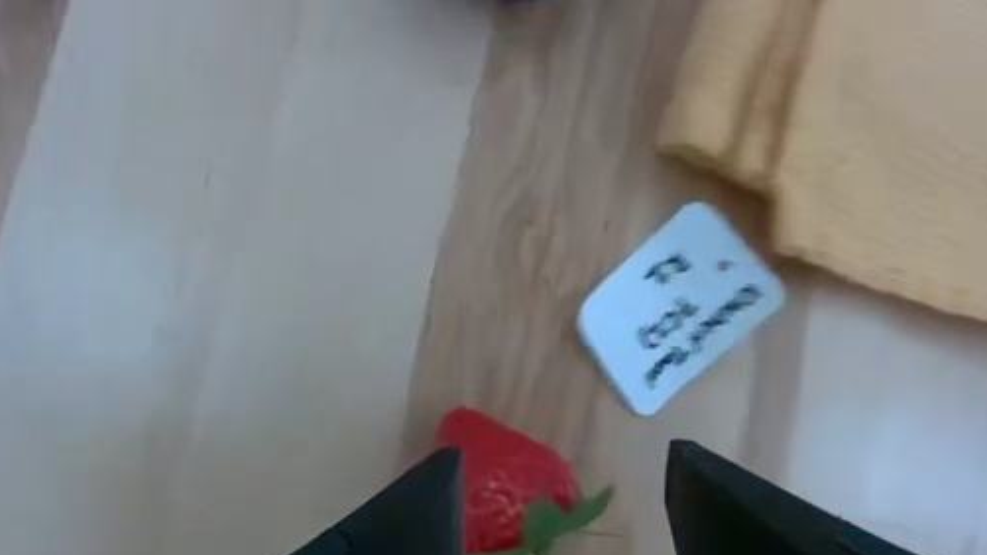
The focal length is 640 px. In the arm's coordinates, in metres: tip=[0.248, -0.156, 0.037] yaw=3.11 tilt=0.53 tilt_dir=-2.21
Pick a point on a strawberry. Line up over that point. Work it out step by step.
Strawberry: pixel (502, 485)
Spot straight below the gripper: (525, 463)
Gap right in the picture ≈ -0.005 m
Gap up in the picture ≈ -0.004 m
Picture right, in the arm's axes = (cos(yaw), sin(yaw)) = (cos(3.11), sin(3.11)) = (-1.000, 0.032)
Picture up, in the arm's axes = (-sin(yaw), cos(yaw)) = (-0.032, -1.000)
Move = gap right × picture right + gap up × picture up = -0.005 × (-1.000, 0.032) + (-0.004) × (-0.032, -1.000) = (0.005, 0.004) m
Goal = tip + move = (0.248, -0.156) + (0.005, 0.004) = (0.253, -0.152) m
Length of the move = √(0.005² + 0.004²) = 0.006 m
Lined up to begin with (within 0.02 m)? 0.006 < 0.02, so yes
